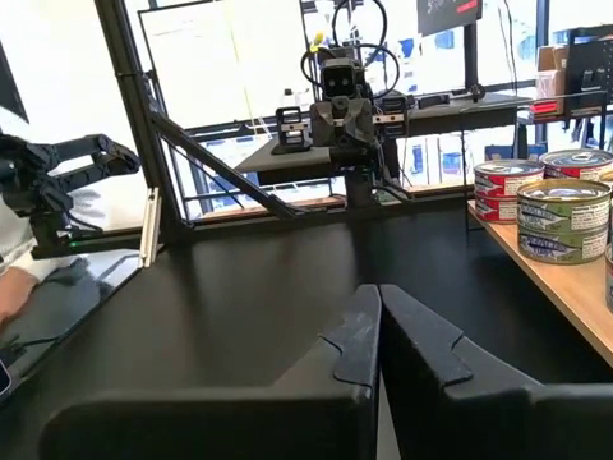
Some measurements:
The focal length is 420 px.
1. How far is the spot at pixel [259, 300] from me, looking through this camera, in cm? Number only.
51.8
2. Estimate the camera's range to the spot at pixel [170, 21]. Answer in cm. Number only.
270.5
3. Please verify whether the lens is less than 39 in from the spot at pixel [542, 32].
No.
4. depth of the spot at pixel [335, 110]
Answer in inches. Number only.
22.1
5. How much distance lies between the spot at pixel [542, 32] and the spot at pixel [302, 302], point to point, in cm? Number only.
271.5
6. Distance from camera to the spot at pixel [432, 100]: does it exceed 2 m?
No.
